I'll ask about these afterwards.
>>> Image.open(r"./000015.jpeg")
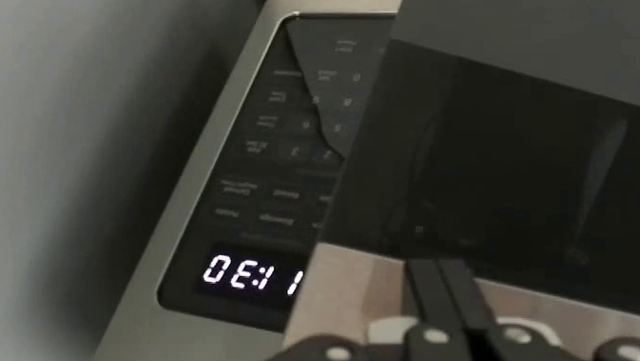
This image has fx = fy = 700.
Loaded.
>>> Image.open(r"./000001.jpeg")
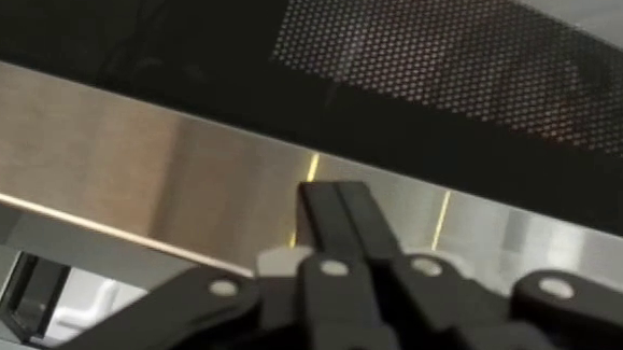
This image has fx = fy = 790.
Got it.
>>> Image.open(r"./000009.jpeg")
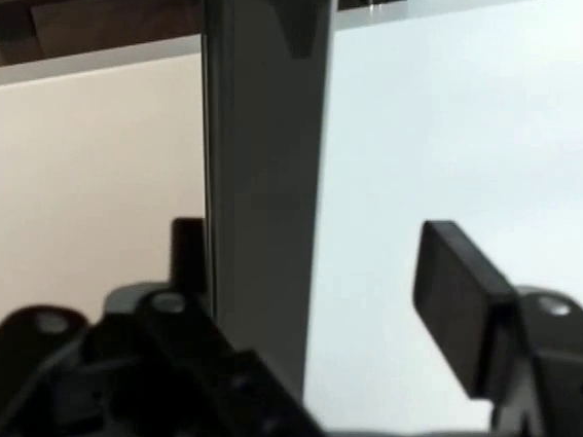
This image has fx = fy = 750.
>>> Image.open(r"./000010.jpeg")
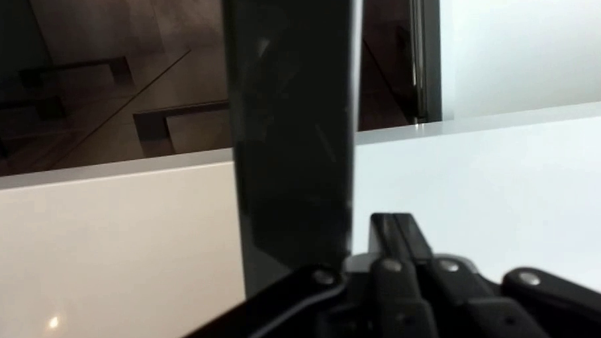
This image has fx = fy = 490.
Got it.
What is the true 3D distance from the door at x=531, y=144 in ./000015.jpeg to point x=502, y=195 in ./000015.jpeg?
18 mm
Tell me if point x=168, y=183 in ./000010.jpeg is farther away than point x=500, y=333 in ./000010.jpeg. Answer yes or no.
Yes
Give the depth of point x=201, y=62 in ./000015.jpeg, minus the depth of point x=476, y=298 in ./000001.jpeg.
309 mm
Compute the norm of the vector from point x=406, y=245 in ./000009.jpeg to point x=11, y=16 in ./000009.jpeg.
383 mm
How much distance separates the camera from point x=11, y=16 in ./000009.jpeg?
611 mm
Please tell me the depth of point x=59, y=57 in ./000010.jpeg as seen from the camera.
1305 mm
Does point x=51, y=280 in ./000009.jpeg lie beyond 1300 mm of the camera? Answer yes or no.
No
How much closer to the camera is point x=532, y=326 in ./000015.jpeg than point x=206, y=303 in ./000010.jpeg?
391 mm
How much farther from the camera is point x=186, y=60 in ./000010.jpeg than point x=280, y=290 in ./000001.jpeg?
944 mm
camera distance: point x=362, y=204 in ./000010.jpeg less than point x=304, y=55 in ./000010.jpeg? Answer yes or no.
No
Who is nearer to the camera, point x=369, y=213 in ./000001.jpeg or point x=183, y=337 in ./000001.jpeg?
Point x=183, y=337 in ./000001.jpeg
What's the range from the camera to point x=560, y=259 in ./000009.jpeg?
667 mm
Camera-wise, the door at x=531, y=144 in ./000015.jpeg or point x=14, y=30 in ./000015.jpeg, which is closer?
The door at x=531, y=144 in ./000015.jpeg
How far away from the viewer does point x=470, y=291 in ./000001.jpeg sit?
128 mm
